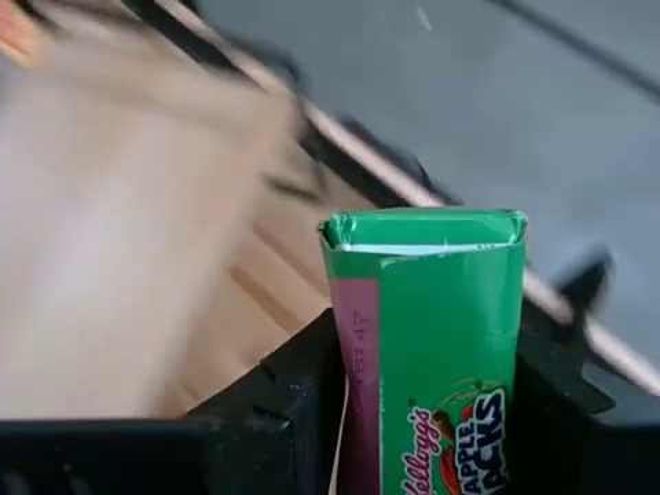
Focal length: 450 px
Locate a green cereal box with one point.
<425, 343>
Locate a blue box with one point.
not visible
